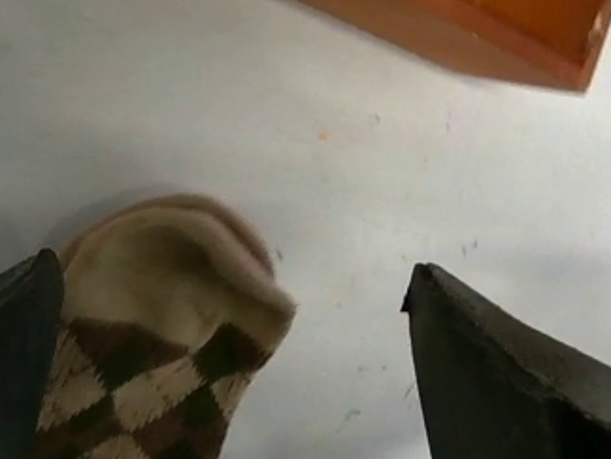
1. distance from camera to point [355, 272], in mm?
approx. 253 millimeters
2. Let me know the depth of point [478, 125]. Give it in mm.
approx. 272 millimeters
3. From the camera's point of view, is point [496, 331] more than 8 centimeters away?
yes
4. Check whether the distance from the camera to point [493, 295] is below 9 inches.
no
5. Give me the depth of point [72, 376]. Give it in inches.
approx. 7.1 inches
